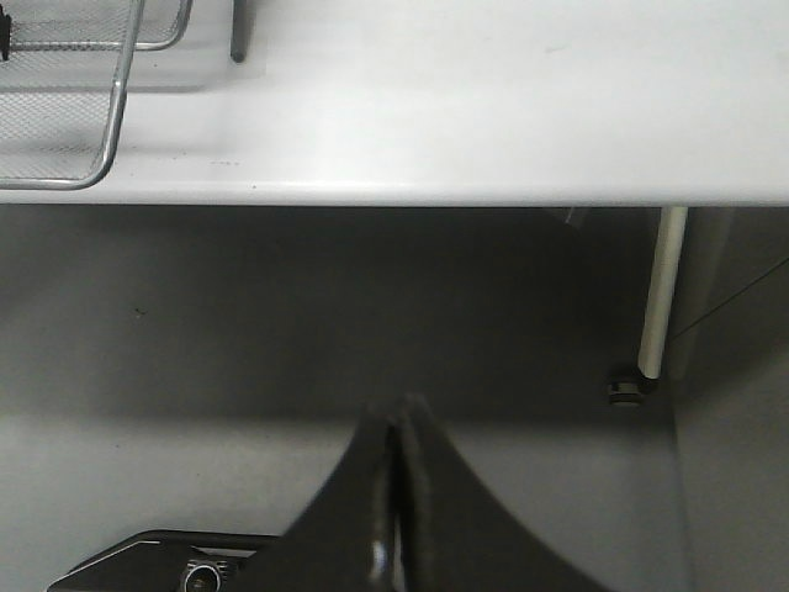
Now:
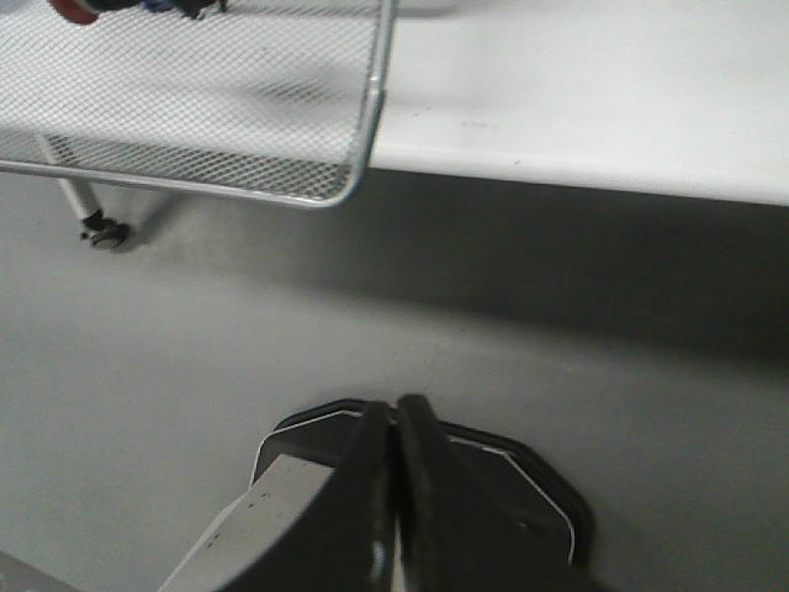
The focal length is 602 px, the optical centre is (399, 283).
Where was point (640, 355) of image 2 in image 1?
hidden
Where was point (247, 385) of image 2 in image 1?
[25, 538]
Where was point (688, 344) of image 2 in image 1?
[466, 418]
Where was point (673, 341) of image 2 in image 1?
[454, 417]
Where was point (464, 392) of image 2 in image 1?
[272, 501]
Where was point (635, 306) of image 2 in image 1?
[419, 391]
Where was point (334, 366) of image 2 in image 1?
[130, 499]
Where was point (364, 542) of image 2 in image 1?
on the gripper
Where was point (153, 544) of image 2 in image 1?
out of view
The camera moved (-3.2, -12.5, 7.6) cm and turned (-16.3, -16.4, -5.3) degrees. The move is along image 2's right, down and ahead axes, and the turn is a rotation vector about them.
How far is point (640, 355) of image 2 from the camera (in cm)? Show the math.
Same point in image 1: hidden, so can't triangulate
Depth by eye ≈ 90.1 cm
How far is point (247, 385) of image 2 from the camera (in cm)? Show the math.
Same point in image 1: (25, 538)
Lens distortion: small
Without the rotation = (25, 538) rotated by (16.3, 16.4, 5.3) degrees = (238, 313)
Shift in y = 313 − 385 = -72 px
Pixels from centre = 313 − 283 = 30 px
Depth = (focal length × move down − pixels from centre × move ahead) / shift = (602 × (-12.5) − 30 × 7.6) / (-72) = (-7525 − 228) / (-72) = -7753 / (-72) = 107.7 cm
